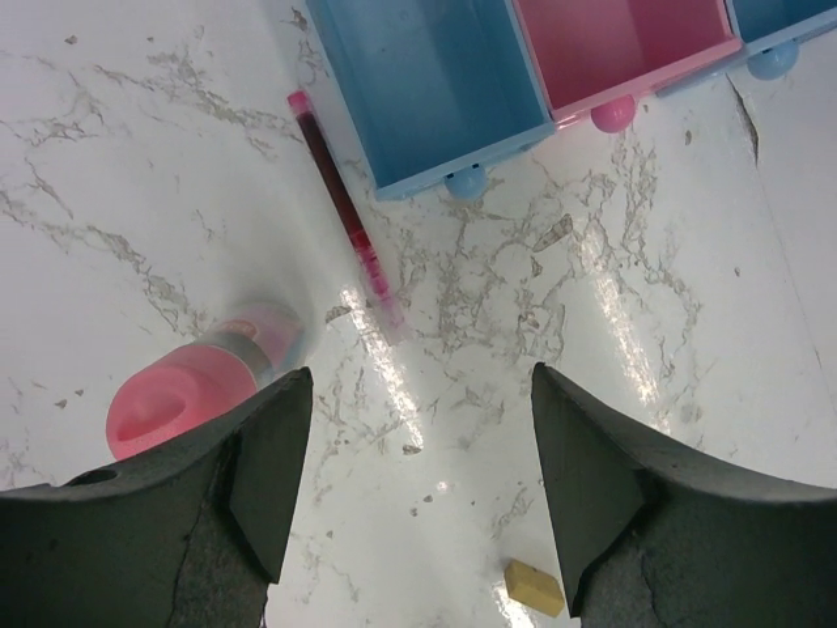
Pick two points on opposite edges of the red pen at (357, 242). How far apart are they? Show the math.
True span ~ 13.9 cm
Endpoints: (293, 93), (399, 338)
Span in pixels = sqrt((399 - 293)**2 + (338 - 93)**2) = 267 px
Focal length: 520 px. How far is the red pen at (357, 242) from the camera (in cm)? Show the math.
Depth = focal length * true span / span in pixels = 520 * 13.9 / 267 = 27.1 cm
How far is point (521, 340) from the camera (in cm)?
29.1
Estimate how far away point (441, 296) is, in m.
0.286
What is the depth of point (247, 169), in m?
0.272
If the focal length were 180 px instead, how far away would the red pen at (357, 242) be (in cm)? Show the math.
Depth = focal length * true span / span in pixels = 180 * 13.9 / 267 = 9.4 cm
